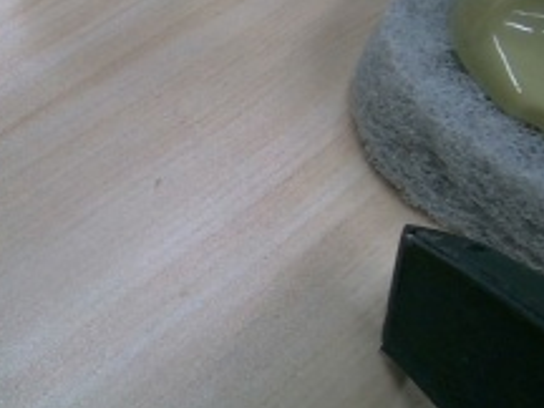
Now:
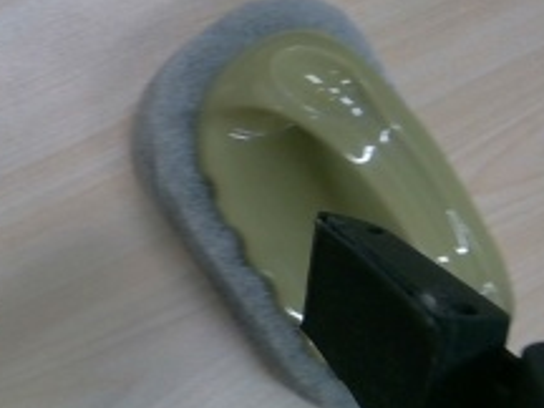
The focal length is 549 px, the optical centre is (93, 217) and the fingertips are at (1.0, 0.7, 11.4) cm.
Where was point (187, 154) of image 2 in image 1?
[477, 100]
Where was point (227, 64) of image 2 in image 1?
out of view
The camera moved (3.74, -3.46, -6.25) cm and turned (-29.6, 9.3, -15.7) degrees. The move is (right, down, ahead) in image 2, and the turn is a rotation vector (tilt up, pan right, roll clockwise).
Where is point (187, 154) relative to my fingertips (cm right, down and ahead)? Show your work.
In image 1: (477, 100)
Lens distortion: small
Corrected for the turn = (477, 100) rotated by (29.6, -9.3, 15.7) degrees = (480, -103)
Parallax in x = 480 − 187 = 293 px
Pixels from centre = 480 − 93 = 387 px
Depth = (focal length × move right − pixels from centre × move ahead) / parallax = (549 × 3.74 − 387 × (-6.25)) / 293 = (2053.26 − (-2418.75)) / 293 = 4472.01 / 293 = 15.3 cm
Right of the camera = (x − centre x) × depth / focal length = (187 − 93) × 15.3 / 549 = 2.6 cm
Down from the camera = (y − centre y) × depth / focal length = (154 − 217) × 15.3 / 549 = -1.8 cm
From the fingertips = (right, down, depth) − fingertips = (2.6, -1.8, 15.3) − (1.0, 0.7, 11.4) = (1.6, -2.5, 3.9) cm
Between the fingers? no
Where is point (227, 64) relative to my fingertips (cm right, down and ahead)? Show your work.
In image 1: out of view, so can't triangulate
Depth by eye ≈ 14.8 cm
Right of the camera = (x − centre x) × depth / focal length = (227 − 93) × 14.8 / 549 = 3.6 cm
Down from the camera = (y − centre y) × depth / focal length = (64 − 217) × 14.8 / 549 = -4.1 cm
From the fingertips = (right, down, depth) − fingertips = (3.6, -4.1, 14.8) − (1.0, 0.7, 11.4) = (2.6, -4.8, 3.4) cm
Between the fingers? no
